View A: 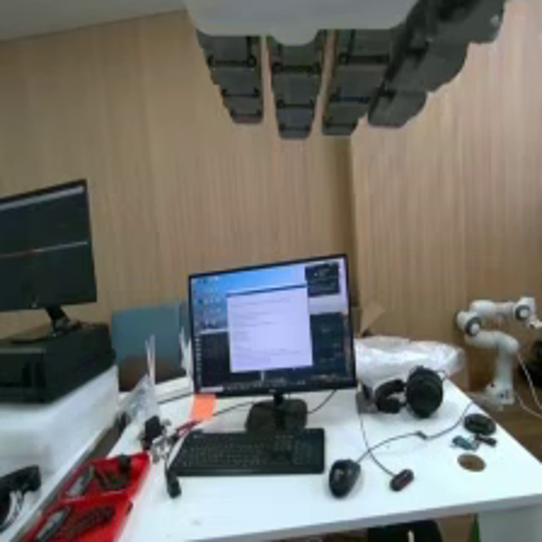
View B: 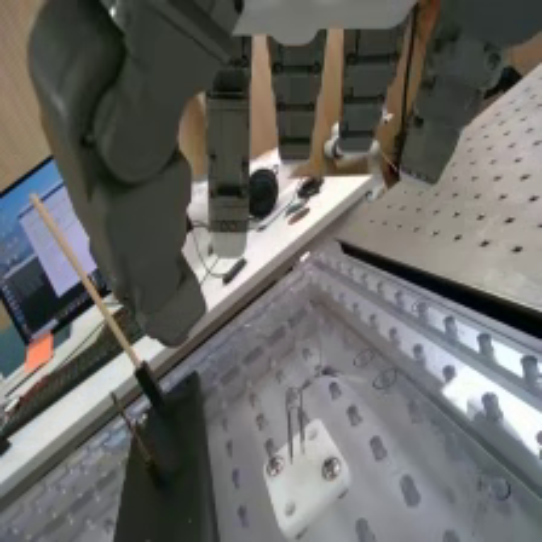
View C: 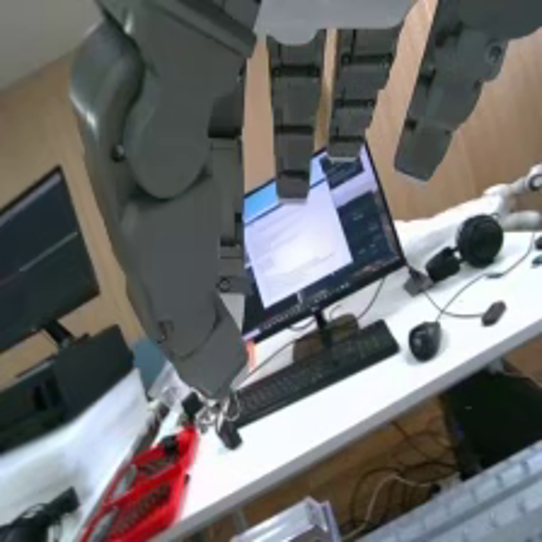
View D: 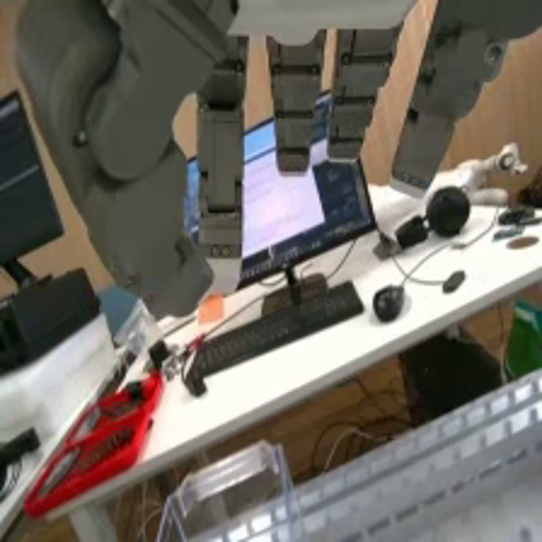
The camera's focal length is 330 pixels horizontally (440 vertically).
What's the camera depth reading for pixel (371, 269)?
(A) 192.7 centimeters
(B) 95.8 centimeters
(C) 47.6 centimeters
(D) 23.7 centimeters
B
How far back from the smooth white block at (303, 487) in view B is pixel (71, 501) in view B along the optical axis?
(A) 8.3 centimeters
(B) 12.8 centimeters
B
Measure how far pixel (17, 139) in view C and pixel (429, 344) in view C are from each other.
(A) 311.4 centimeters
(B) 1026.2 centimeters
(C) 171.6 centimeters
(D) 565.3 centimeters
A
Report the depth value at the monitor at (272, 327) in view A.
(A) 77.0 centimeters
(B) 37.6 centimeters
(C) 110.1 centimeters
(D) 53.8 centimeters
C
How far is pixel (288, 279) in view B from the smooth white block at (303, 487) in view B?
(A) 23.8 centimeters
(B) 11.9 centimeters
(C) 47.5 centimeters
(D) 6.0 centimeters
A
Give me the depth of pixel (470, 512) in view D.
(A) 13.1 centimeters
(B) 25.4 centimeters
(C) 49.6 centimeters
B
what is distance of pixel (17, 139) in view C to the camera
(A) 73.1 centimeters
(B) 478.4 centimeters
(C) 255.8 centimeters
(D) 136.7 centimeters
C
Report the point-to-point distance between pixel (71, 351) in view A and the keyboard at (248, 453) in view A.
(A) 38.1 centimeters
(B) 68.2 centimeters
B
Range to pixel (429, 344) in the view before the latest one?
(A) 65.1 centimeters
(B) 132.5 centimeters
A
